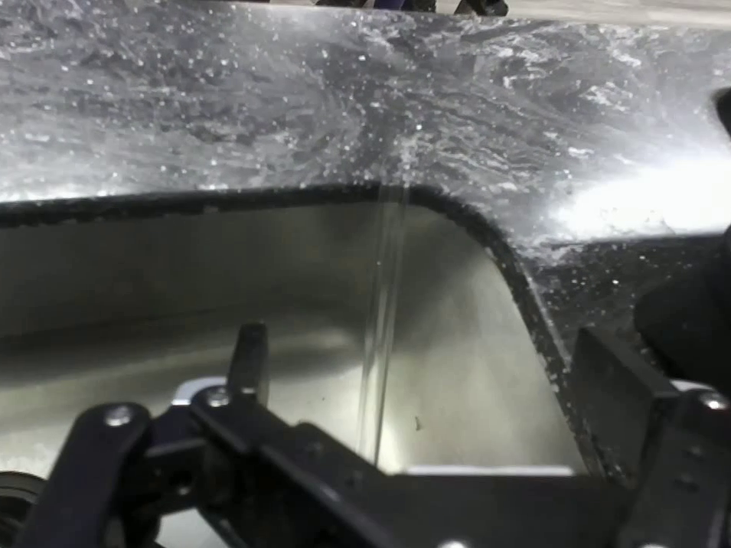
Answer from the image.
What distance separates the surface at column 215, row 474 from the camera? 11.4 centimetres
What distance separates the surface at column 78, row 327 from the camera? 23.3 centimetres
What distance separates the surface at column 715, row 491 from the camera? 8.7 centimetres
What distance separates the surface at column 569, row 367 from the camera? 18.2 centimetres
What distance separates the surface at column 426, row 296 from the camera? 22.8 centimetres
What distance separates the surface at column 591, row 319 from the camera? 19.4 centimetres
